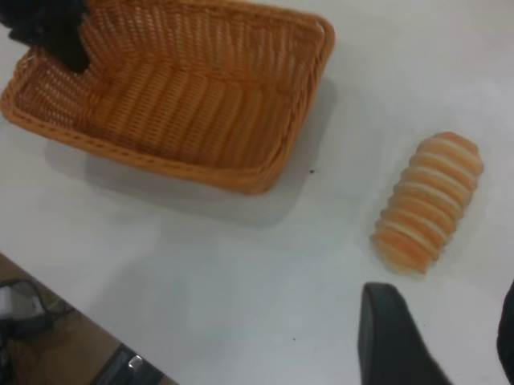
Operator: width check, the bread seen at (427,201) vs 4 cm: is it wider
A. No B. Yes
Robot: B
